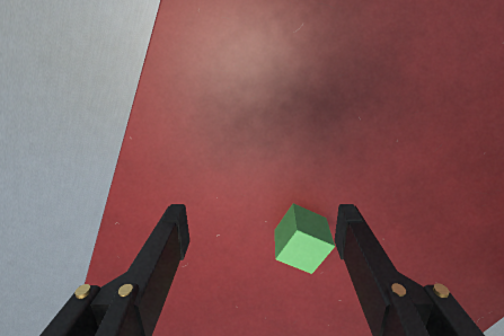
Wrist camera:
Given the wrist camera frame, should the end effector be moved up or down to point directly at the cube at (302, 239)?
down
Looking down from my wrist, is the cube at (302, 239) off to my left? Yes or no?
no
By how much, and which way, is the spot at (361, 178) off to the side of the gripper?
right 11.4 cm
